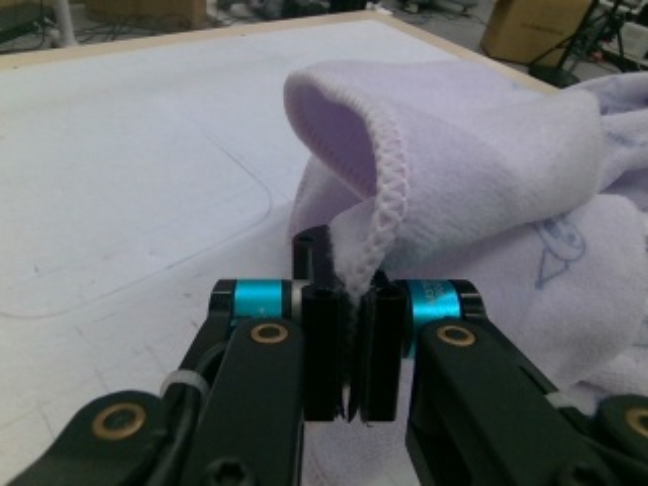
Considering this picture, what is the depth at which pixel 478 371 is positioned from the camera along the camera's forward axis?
6.5cm

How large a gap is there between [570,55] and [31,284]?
2.907 m

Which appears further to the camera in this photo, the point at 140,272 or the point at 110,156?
the point at 110,156

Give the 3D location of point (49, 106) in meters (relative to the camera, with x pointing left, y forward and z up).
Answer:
(0.177, 0.270, 0.088)

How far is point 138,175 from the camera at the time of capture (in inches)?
9.27

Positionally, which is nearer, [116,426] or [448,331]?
[116,426]

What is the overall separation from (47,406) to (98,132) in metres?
0.175

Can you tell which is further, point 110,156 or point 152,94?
point 152,94

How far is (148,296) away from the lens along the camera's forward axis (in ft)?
0.586

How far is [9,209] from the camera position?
0.198 m

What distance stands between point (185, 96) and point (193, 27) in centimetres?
206.4

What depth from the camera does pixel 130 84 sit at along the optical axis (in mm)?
309

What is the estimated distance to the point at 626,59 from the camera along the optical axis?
2.766 meters

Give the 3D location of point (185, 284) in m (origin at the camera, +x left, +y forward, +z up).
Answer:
(0.060, 0.187, -0.018)

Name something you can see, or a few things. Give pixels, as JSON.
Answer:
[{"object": "garment", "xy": [511, 183]}]

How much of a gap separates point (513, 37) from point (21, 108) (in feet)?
9.029

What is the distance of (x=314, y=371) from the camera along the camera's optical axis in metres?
0.083

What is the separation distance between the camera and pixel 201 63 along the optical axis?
0.355 metres
